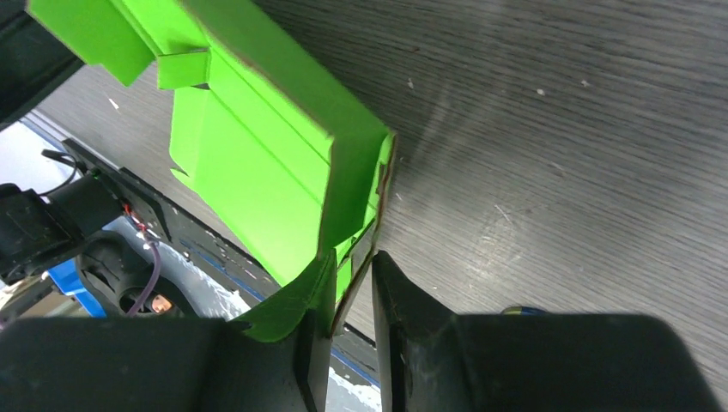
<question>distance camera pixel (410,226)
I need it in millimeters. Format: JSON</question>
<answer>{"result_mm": 182}</answer>
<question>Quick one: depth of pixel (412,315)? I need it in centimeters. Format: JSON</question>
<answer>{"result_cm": 8.0}</answer>
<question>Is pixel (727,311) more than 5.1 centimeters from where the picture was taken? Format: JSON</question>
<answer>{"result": true}</answer>
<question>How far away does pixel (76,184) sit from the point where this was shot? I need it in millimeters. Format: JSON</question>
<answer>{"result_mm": 434}</answer>
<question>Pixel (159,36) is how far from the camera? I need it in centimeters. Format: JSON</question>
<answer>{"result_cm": 16.7}</answer>
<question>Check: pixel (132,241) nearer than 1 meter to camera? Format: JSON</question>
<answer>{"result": true}</answer>
